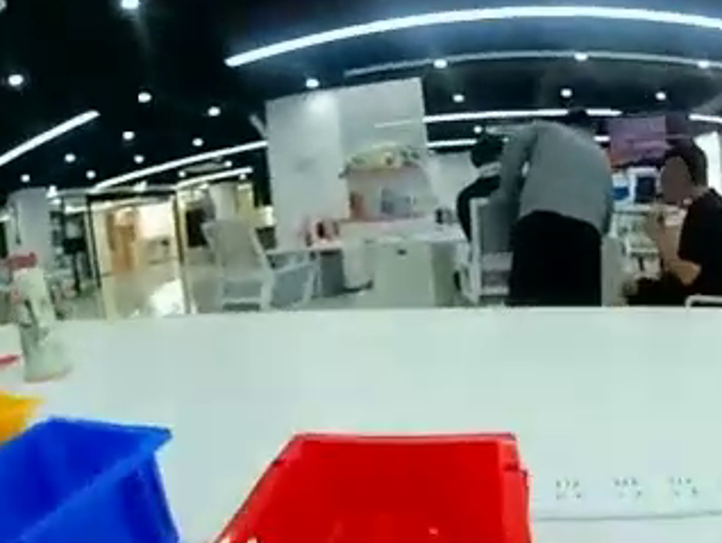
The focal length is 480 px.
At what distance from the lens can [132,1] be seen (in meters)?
2.688

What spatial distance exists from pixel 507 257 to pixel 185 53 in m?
3.166

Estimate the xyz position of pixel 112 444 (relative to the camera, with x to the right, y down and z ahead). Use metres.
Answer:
(-0.151, 0.099, 0.247)

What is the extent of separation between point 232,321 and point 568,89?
17.408 ft

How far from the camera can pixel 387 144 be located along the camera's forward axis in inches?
152.38

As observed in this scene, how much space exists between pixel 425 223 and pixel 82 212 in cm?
362.9

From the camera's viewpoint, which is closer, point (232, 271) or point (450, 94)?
point (232, 271)

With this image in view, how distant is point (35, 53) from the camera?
9.453 feet

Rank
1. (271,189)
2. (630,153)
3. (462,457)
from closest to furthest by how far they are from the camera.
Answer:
(462,457) < (630,153) < (271,189)

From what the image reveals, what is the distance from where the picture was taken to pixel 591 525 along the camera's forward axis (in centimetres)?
23.1

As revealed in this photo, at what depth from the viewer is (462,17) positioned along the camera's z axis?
10.939 ft

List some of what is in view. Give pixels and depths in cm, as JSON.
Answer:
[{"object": "red plastic bin", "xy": [391, 503], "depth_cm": 21.2}]

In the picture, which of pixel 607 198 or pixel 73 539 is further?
pixel 607 198

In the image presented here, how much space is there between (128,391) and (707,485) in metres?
0.614

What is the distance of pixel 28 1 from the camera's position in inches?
87.53

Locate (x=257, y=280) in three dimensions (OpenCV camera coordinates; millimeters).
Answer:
(-591, 45, 2712)

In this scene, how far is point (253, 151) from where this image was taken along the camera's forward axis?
4.837 metres

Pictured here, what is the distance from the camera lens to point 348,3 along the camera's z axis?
324.9 cm
